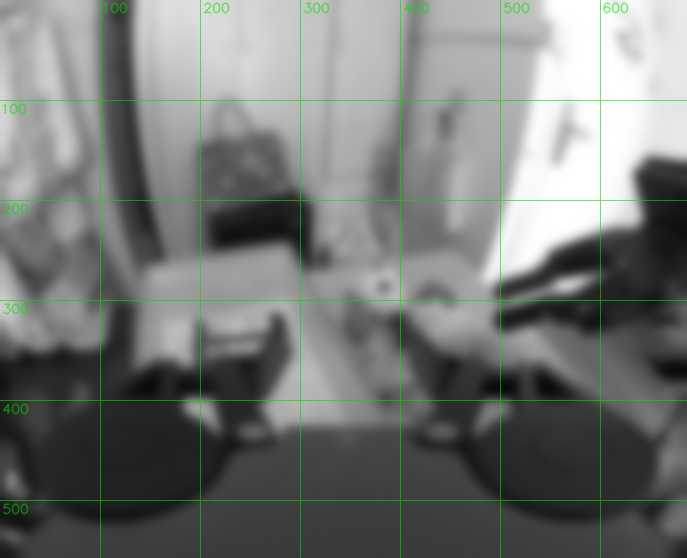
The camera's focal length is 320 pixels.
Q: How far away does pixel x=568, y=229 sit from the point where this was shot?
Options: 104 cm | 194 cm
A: 104 cm
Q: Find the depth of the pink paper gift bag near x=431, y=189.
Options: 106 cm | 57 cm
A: 106 cm
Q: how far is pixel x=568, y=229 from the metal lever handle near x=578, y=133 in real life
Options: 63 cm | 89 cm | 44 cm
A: 44 cm
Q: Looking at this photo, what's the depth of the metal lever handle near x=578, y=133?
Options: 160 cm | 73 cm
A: 73 cm
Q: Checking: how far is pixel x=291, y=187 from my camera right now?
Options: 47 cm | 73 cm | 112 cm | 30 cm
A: 112 cm
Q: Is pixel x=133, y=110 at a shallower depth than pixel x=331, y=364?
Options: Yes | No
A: No
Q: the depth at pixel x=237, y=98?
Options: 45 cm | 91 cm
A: 91 cm
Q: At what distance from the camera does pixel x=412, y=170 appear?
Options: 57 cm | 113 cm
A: 113 cm
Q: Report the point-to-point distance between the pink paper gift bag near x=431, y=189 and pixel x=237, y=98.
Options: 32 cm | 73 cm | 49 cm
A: 73 cm
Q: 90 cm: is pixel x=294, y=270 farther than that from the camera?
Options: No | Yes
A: No
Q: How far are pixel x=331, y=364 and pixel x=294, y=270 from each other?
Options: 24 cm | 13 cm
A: 13 cm
